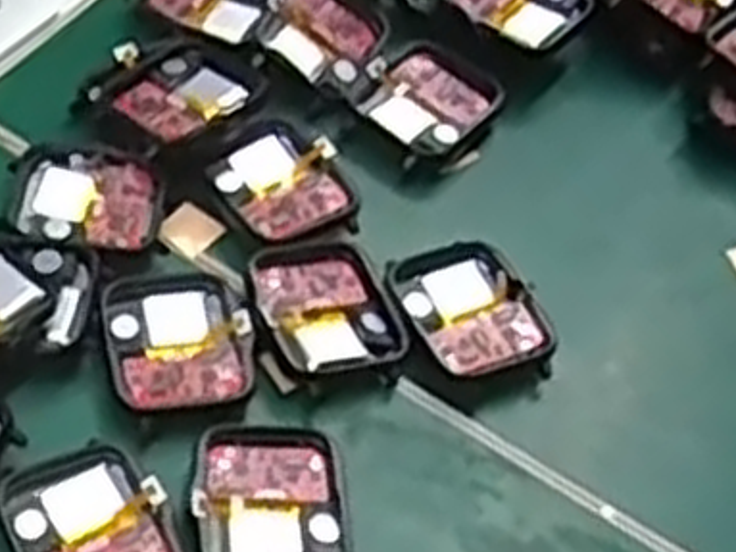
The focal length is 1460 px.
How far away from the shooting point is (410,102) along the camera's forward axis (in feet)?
1.49

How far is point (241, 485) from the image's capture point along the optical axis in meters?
0.35

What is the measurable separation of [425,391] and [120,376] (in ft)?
0.27

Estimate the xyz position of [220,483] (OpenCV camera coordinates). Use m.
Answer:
(-0.036, 0.051, 0.355)

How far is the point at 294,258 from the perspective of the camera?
40.2 centimetres

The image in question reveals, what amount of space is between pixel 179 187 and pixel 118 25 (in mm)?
67

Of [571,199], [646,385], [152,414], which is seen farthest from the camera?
[571,199]

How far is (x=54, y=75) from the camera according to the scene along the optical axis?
434 millimetres

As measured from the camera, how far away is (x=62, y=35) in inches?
17.67

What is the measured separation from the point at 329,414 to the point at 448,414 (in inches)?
1.26

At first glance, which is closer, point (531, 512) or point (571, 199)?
point (531, 512)

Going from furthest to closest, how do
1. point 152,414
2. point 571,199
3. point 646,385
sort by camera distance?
point 571,199 > point 646,385 > point 152,414

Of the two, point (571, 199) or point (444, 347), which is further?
point (571, 199)

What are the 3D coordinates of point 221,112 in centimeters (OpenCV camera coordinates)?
(-4.2, -4.7, 41.6)

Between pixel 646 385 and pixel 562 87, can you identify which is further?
pixel 562 87

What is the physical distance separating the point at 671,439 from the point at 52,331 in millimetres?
168

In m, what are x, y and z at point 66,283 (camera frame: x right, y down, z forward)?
(-0.080, 0.002, 0.381)

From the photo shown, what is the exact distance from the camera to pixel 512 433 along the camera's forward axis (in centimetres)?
39.4

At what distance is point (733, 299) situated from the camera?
439 millimetres

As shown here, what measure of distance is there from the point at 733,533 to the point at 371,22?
0.633ft

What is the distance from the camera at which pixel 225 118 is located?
41.4cm

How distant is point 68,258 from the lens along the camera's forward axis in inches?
15.15

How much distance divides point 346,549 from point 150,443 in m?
0.06
